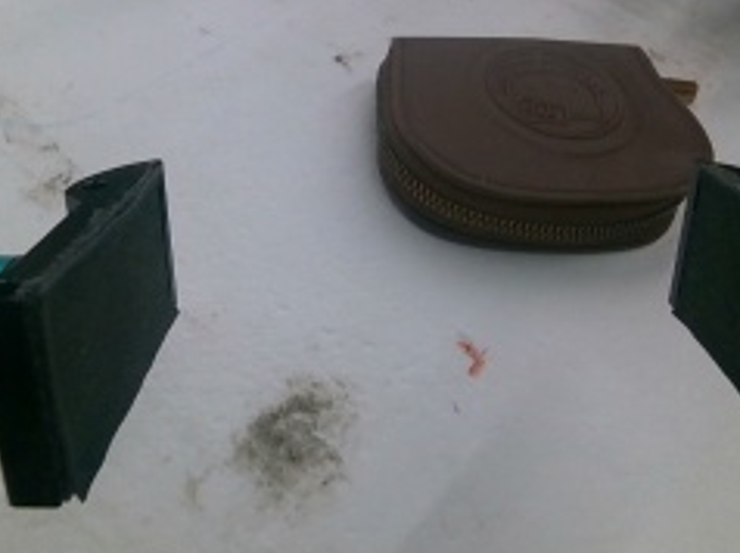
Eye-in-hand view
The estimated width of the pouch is 11 centimetres.
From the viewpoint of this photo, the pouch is 21 centimetres away.
